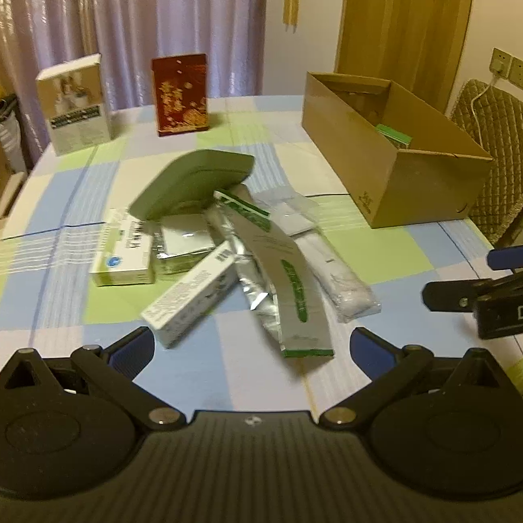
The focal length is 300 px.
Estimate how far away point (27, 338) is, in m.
0.257
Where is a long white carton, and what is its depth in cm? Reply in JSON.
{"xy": [203, 285], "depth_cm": 27.6}
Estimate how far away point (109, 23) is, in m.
0.981
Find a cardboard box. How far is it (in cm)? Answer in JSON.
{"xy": [434, 180], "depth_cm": 34.2}
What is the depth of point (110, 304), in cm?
29.7
